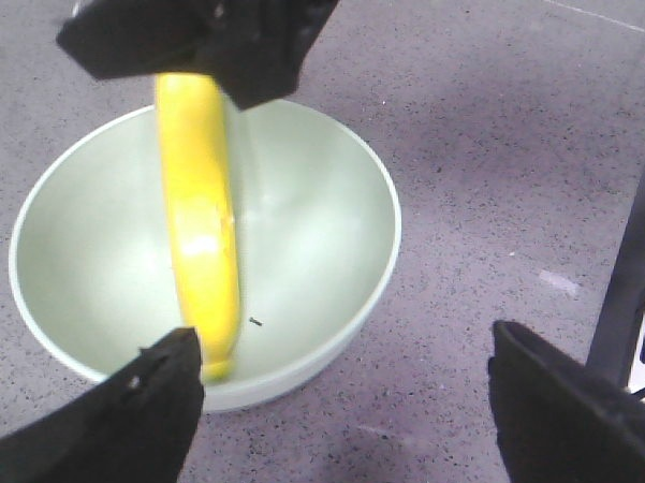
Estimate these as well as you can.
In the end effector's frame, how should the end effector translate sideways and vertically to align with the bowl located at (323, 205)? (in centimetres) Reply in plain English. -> The in-plane displacement from the gripper axis to the bowl located at (323, 205) amounts to 1.0cm left and 3.1cm down.
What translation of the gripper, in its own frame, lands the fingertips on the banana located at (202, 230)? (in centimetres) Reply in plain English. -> In the end effector's own frame, reaching the banana located at (202, 230) takes a move of 7.9cm left, 3.2cm down and 19.1cm forward.
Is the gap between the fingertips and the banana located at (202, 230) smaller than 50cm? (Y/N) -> Y
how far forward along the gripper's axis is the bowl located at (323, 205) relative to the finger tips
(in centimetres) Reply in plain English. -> The gripper's remaining advance to be level with the bowl located at (323, 205) is 23.6cm.
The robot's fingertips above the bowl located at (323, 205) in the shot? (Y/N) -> N.
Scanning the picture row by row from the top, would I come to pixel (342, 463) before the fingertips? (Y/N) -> N.
